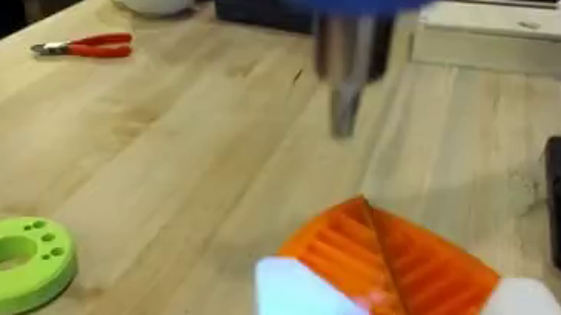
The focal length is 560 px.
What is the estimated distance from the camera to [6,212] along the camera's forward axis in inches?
17.59

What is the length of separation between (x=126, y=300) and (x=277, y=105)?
1.052 ft

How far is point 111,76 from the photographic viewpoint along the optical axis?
26.93 inches

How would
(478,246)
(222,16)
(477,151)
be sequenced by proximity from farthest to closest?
(222,16)
(477,151)
(478,246)

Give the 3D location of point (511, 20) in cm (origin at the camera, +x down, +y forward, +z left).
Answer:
(-16.9, 74.1, -28.5)

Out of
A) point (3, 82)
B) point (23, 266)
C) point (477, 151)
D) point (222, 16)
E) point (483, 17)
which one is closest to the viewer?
point (23, 266)

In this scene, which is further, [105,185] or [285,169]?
[285,169]

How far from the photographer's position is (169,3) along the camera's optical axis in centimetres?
84.1

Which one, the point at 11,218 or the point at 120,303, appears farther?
the point at 11,218

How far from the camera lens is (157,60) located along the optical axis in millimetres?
732

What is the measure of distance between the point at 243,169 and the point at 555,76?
17.38 inches

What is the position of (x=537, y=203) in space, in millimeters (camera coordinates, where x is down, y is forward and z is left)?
(40, 502, -219)

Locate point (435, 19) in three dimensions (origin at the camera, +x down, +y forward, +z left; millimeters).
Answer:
(-173, 741, -194)

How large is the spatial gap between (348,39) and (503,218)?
0.44m

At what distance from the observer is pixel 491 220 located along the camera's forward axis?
1.565 ft

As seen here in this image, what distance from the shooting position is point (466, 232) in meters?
0.46

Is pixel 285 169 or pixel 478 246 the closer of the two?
pixel 478 246

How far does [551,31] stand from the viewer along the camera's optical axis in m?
0.72

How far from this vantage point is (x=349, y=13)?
0.239 ft

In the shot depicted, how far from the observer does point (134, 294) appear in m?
0.38

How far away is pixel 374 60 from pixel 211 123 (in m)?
0.52

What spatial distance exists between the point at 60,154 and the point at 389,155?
1.047 ft

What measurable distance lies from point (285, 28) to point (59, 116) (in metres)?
0.38
